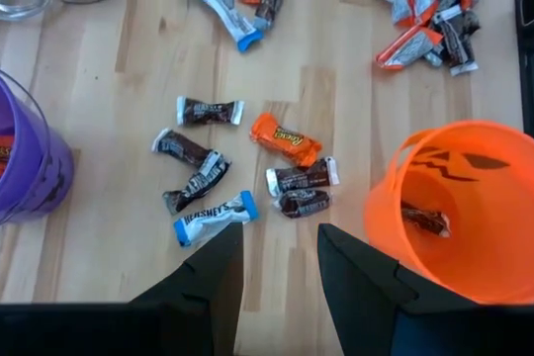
What is the projected distance from the fingertips to the dark brown candy bar @ (300, 203) along the approach direction, in m? Format: JSON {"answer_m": 0.215}
With respect to the TCP, which is closer, the orange cup @ (478, 173) or the dark brown milk-chocolate wrapper @ (316, 176)? Format: JSON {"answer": "dark brown milk-chocolate wrapper"}
For alignment with the dark brown candy bar @ (300, 203), what lateral step should the arm take, in m? Format: JSON Count right as positive. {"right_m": 0.039}
